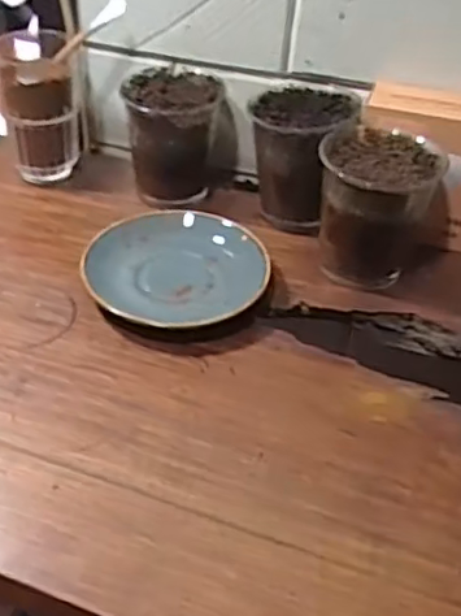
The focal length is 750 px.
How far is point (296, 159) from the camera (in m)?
0.594
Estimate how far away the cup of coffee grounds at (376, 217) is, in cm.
58.7
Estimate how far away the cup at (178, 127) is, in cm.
66.4
